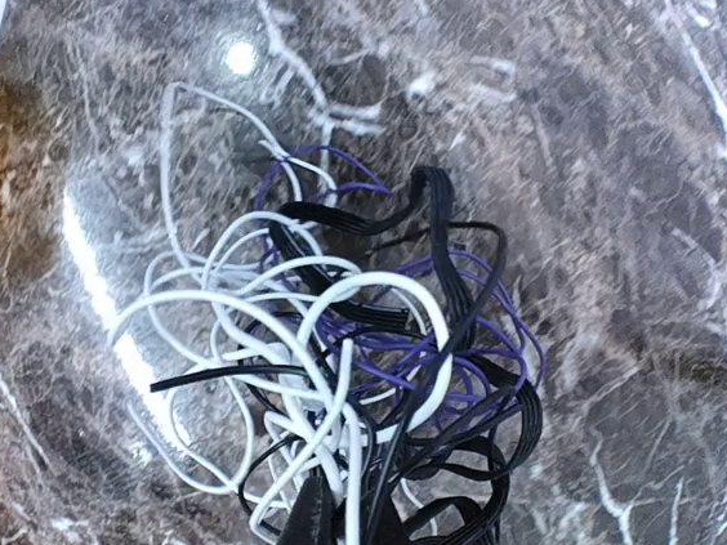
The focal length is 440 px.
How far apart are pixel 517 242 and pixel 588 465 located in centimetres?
12.7

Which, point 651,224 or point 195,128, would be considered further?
point 651,224

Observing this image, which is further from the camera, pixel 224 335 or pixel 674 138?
pixel 674 138

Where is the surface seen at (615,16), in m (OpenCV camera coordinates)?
(0.150, -0.149, 0.201)

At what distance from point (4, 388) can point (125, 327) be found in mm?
89

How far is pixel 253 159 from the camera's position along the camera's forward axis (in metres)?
0.185

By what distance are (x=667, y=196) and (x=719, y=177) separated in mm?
55

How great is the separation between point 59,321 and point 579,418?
263 mm

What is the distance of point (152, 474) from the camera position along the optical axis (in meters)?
0.182

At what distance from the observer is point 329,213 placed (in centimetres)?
18.2

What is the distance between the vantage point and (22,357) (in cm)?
17.5

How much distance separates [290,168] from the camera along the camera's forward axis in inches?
7.35

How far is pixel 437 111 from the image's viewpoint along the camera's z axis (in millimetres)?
192

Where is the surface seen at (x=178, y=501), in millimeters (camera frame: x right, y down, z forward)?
(-89, 113, 183)

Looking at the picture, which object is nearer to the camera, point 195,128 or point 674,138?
point 195,128

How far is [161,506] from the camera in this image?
0.182m

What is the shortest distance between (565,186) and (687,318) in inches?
4.38

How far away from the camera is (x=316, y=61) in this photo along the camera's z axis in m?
0.187

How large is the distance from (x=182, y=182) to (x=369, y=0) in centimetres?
12.6

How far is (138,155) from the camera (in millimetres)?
180

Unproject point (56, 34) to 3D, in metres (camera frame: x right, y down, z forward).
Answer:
(-0.165, -0.130, 0.174)
